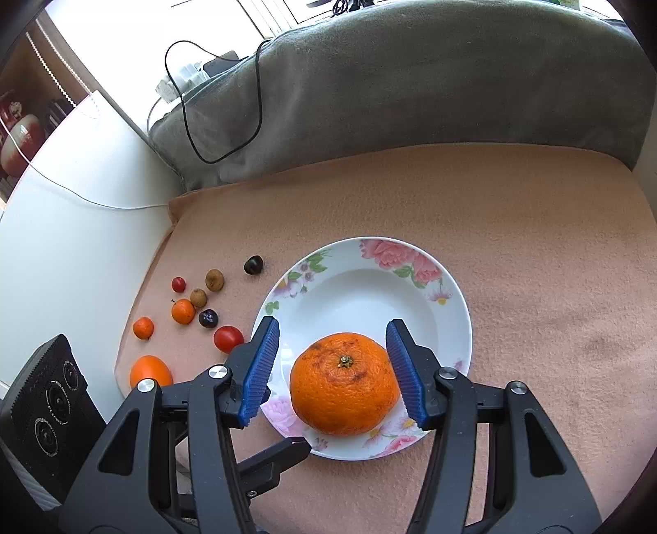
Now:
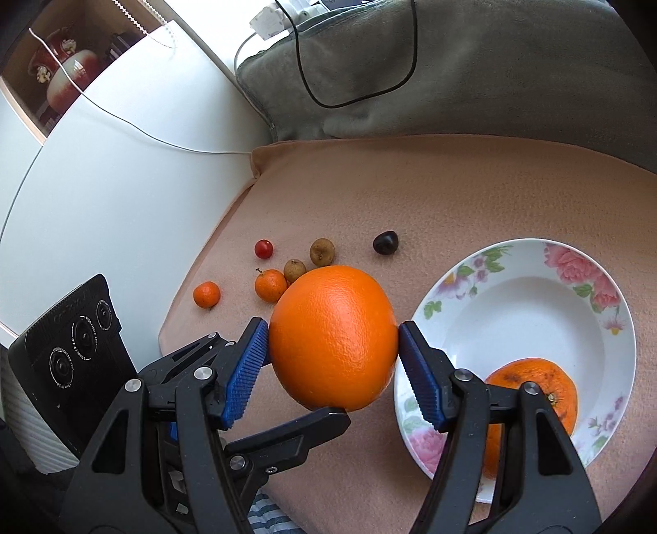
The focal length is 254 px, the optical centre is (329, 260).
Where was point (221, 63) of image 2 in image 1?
[136, 127]
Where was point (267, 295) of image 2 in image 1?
[180, 319]
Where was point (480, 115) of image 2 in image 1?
[323, 144]
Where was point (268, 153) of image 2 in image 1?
[181, 202]
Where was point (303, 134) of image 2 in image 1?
[206, 182]
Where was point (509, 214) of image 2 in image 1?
[347, 222]
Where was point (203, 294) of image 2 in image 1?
[140, 327]
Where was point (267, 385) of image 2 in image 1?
hidden
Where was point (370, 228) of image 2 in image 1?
[246, 256]
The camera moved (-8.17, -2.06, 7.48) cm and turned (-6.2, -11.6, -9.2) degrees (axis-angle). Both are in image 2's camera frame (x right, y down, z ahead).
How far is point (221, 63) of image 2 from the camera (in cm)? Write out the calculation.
Same point in image 1: (136, 127)
Lens distortion: too large to triangulate
Estimated depth ≈ 33.2 cm
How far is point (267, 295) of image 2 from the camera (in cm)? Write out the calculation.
Same point in image 1: (180, 319)
Lens distortion: too large to triangulate
Estimated depth ≈ 26.8 cm
